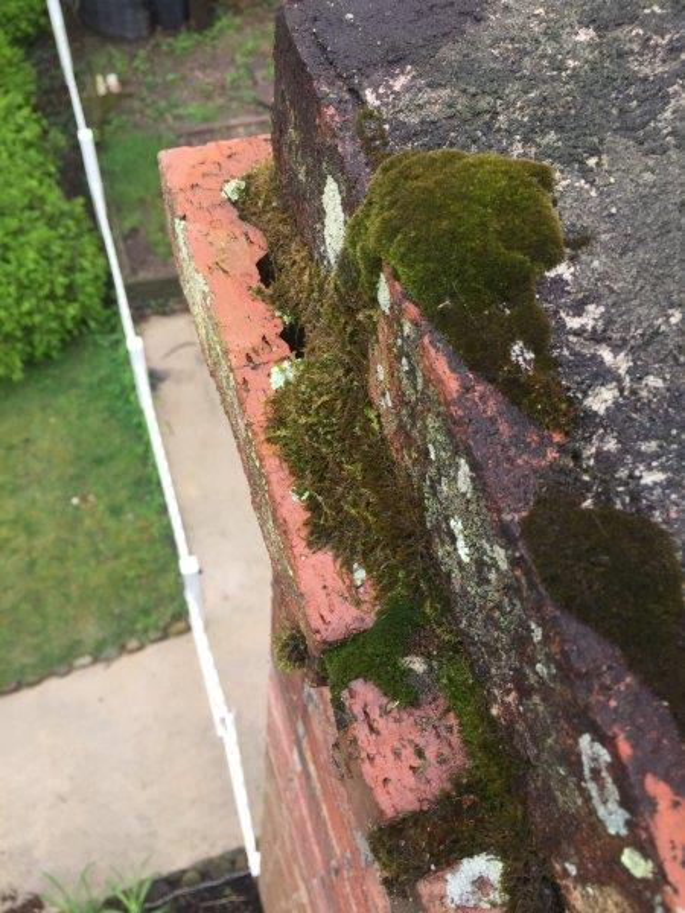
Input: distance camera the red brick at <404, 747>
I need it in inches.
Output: 22.7 in
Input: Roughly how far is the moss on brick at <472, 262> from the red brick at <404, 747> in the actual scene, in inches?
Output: 8.1 in
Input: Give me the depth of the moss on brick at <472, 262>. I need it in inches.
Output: 21.2 in
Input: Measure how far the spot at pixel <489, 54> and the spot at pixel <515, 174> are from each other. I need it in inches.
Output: 3.2 in
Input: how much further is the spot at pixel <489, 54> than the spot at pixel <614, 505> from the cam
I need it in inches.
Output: 4.2 in
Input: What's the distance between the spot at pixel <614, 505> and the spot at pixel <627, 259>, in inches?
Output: 4.2 in
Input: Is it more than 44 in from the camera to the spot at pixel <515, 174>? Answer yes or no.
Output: no
